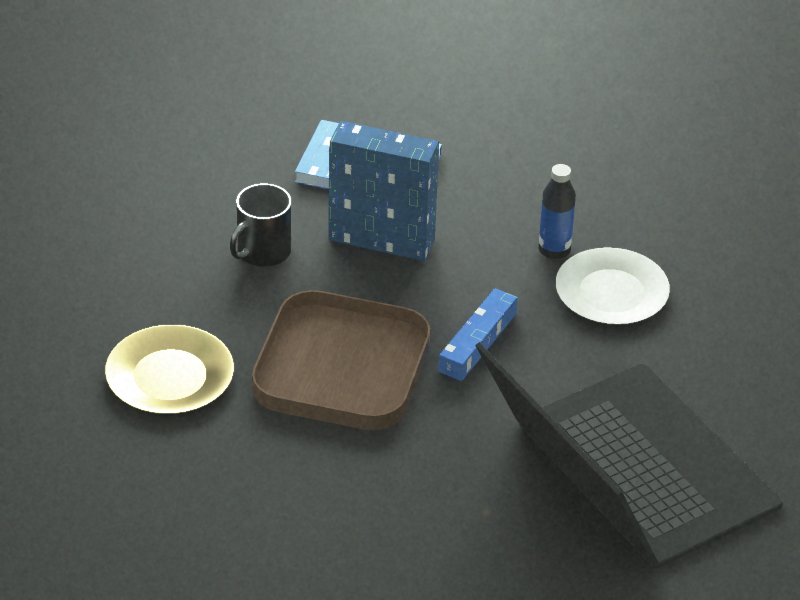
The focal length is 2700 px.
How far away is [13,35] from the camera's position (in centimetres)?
474.5

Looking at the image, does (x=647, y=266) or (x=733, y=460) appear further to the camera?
(x=647, y=266)

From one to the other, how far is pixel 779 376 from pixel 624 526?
467 mm

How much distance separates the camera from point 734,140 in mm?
4578

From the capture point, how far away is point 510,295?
421.9 cm

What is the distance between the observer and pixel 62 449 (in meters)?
4.00

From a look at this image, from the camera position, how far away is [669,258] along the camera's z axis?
171.23 inches

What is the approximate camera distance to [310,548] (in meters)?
3.86

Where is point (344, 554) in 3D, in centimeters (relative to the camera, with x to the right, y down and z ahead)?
(-7.9, 36.4, 385.6)

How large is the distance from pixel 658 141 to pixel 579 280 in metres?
0.39

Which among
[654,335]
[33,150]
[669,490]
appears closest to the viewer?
[669,490]

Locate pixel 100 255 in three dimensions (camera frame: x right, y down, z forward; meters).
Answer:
(-0.480, -0.071, 4.319)

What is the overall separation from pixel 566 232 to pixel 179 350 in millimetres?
652

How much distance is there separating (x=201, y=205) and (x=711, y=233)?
835 millimetres

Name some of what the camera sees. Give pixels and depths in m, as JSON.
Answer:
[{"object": "mug", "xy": [262, 225], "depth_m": 4.251}, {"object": "plate", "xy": [612, 285], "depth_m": 4.291}]

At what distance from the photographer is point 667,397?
13.432ft

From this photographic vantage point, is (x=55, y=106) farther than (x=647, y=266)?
Yes

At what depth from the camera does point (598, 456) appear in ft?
13.11
